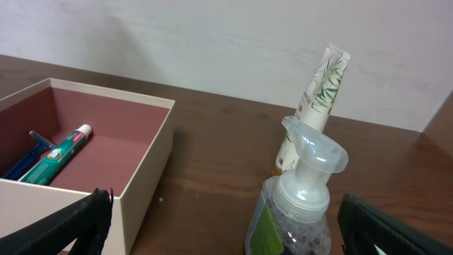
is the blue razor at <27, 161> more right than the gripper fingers No.
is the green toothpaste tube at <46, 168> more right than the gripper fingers No.
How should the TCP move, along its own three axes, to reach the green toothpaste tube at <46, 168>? 22.4 centimeters left / 9.5 centimeters down / 16.4 centimeters forward.
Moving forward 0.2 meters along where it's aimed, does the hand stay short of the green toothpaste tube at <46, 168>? No.
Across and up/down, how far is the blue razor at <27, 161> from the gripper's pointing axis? 25.8 centimeters left / 9.4 centimeters down.
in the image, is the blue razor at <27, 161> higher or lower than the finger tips Higher.
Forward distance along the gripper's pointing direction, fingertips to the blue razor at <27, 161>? 17.7 centimeters.
